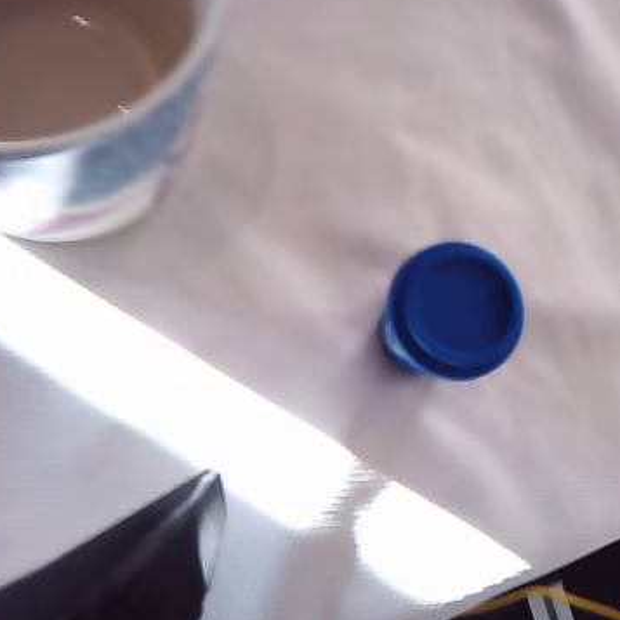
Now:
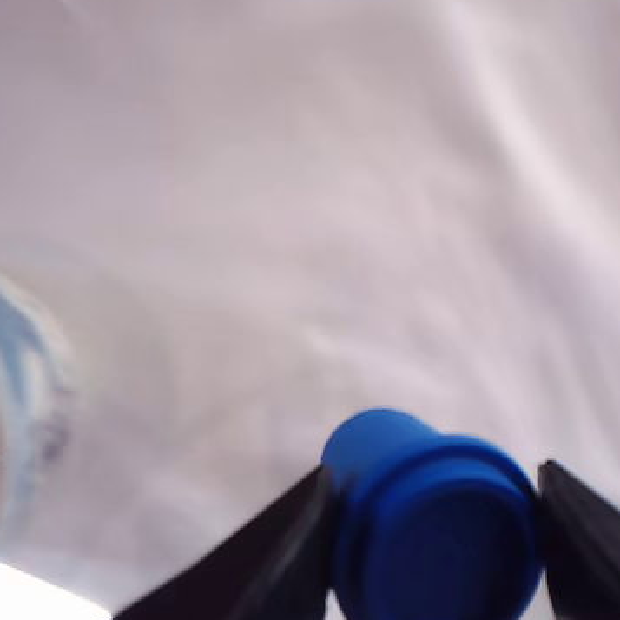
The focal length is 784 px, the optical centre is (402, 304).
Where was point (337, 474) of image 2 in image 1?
on the gripper
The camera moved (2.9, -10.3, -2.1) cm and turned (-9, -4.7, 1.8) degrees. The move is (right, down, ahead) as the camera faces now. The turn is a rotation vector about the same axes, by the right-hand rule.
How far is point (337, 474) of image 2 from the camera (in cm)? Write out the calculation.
Same point in image 1: it moves with the camera, so can't triangulate
Depth by eye ≈ 13.6 cm
